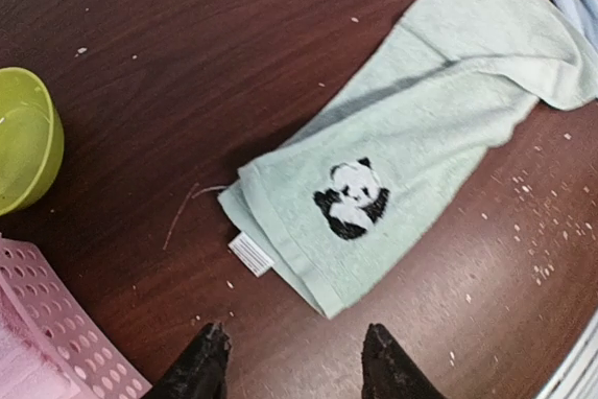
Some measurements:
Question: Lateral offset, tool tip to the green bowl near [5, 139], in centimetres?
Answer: left: 23.9 centimetres

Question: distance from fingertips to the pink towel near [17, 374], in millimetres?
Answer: approximately 200 millimetres

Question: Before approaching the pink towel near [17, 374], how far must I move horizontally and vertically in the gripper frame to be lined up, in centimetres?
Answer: left: 17.4 centimetres / down: 9.7 centimetres

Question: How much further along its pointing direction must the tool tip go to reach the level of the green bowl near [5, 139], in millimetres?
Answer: approximately 149 millimetres

